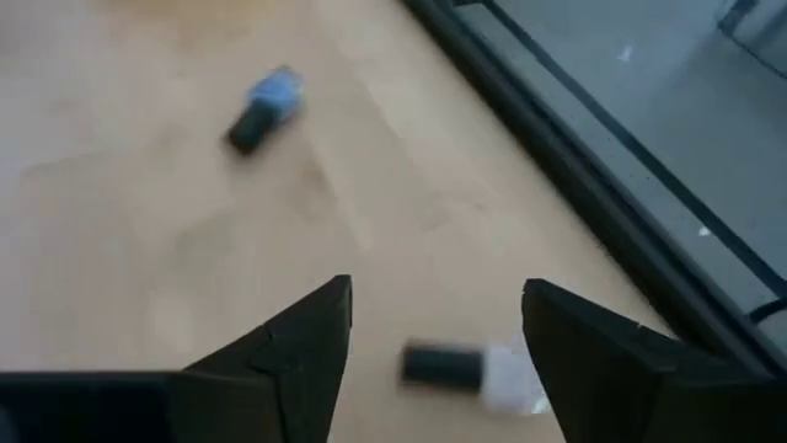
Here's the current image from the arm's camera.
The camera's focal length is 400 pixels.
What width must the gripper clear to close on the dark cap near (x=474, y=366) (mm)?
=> 17
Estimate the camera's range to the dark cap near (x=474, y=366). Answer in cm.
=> 15
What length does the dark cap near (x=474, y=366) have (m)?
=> 0.03
